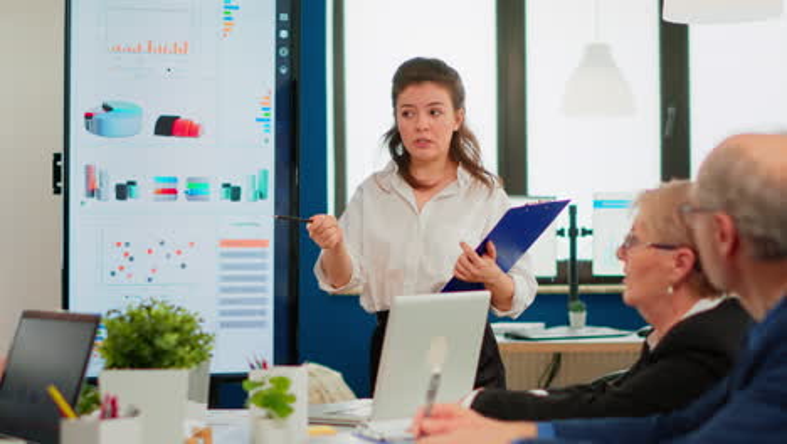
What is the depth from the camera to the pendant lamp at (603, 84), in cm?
575.5
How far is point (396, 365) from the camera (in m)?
3.61
